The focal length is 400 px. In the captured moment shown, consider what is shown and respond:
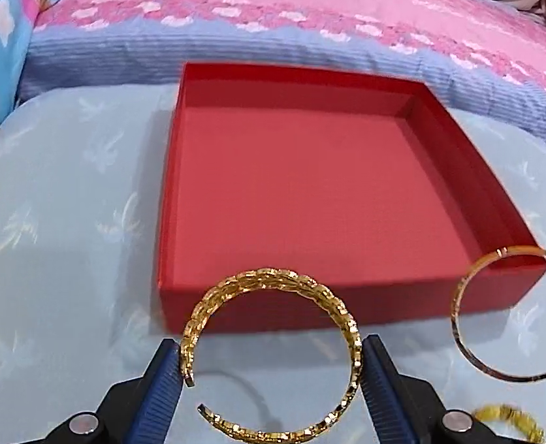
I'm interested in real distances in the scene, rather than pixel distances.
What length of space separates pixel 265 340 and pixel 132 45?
369 millimetres

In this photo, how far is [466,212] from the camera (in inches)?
12.30

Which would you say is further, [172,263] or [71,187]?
[71,187]

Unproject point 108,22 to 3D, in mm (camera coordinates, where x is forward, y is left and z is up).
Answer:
(427, 203, 251)

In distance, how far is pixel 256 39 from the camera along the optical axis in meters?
0.431

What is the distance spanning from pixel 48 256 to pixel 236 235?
0.131 meters

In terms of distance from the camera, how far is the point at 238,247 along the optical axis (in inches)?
10.39

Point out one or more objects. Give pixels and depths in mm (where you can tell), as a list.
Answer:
- red box [319,188]: 314 mm
- wide gold chain bangle [336,312]
- round table [25,273]: 227 mm

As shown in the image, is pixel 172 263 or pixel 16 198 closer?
pixel 172 263

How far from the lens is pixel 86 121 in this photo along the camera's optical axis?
0.347 meters

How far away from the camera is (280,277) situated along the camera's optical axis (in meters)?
0.134

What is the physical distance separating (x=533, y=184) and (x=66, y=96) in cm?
50.9

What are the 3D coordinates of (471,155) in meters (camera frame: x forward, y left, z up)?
(0.308, -0.168, 0.058)

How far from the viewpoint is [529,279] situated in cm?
22.0

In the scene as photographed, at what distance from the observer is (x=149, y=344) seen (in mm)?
211

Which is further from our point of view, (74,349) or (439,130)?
(439,130)

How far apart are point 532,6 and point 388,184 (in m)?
1.201

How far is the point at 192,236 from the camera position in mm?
266
